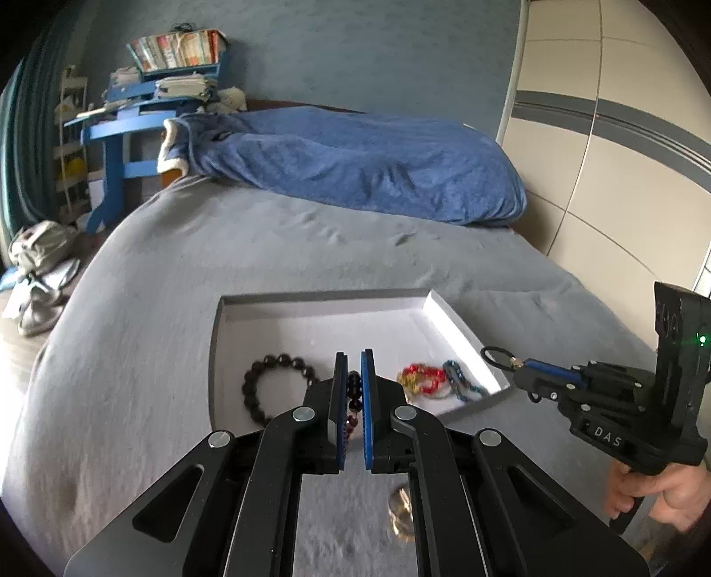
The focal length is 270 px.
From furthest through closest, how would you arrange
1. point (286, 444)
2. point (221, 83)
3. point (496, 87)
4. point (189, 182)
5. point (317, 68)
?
point (496, 87) > point (317, 68) > point (221, 83) > point (189, 182) > point (286, 444)

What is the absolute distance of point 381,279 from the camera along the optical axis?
0.467 metres

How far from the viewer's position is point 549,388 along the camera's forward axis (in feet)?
0.483

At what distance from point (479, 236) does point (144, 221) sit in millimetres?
946

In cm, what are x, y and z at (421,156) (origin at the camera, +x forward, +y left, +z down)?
(93.4, -25.1, -52.7)

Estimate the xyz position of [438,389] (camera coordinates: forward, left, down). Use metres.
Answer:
(0.274, -0.089, 0.104)

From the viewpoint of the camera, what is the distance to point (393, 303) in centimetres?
37.9

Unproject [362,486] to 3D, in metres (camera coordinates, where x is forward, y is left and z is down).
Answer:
(0.180, -0.005, 0.155)

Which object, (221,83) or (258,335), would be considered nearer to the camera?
(258,335)

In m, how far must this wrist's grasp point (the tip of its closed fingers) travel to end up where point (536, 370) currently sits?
0.139

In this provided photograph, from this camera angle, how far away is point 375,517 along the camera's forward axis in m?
0.158

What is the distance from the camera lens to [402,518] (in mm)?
158

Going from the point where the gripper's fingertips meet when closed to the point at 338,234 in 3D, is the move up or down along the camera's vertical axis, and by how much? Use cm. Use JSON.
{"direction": "up", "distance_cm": 16.4}

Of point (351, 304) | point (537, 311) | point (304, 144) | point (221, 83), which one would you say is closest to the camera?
point (351, 304)

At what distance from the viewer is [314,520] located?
149 millimetres

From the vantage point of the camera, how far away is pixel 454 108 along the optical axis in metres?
1.450

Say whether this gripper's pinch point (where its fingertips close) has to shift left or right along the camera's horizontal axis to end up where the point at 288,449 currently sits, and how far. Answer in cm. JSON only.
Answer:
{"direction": "left", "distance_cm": 1.6}

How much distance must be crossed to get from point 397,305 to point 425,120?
3.631 ft

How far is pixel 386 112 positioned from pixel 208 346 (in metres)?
1.680

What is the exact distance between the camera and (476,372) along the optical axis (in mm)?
301

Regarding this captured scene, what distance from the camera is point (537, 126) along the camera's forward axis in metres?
1.257

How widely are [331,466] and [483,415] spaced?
0.853ft

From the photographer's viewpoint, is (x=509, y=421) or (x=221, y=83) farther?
(x=221, y=83)

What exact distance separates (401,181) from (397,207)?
0.336 ft

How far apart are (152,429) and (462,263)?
0.631m

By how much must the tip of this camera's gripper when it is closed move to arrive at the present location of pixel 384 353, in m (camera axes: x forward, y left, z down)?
(0.183, -0.033, 0.036)

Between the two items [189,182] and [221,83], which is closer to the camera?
[189,182]
